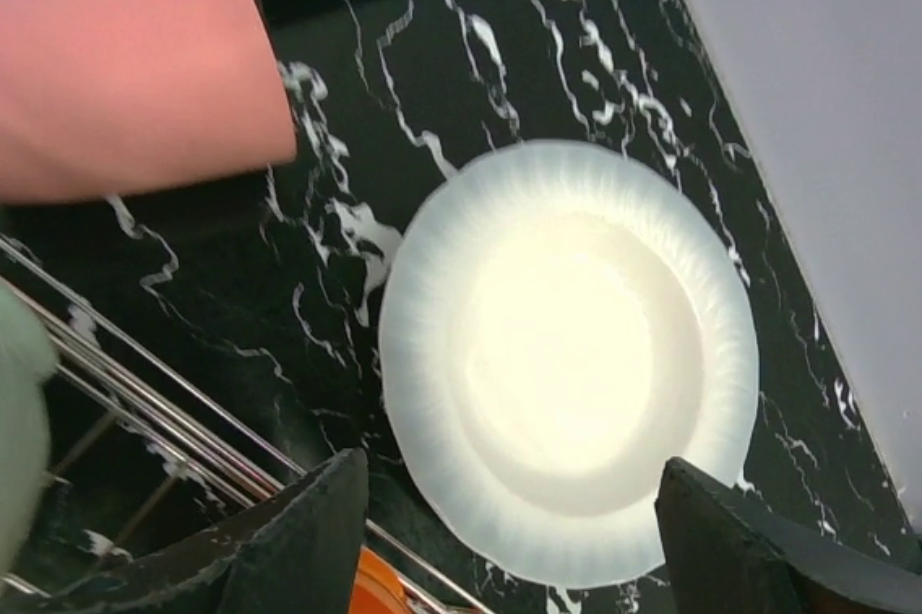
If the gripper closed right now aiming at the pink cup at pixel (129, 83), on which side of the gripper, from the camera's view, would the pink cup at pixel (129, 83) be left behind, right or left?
Left
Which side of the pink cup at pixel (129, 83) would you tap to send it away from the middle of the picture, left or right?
Right
